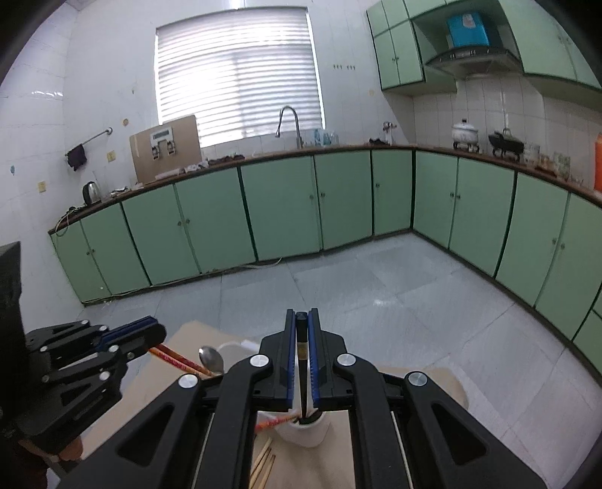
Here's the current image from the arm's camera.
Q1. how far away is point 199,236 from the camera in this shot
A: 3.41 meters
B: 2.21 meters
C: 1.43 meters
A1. C

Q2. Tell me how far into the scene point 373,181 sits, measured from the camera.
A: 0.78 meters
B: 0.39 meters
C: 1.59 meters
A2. C

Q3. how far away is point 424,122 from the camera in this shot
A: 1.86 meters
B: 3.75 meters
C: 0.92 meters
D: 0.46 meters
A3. A

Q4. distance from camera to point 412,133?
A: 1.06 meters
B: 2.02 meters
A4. B

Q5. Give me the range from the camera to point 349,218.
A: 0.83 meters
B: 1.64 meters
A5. B

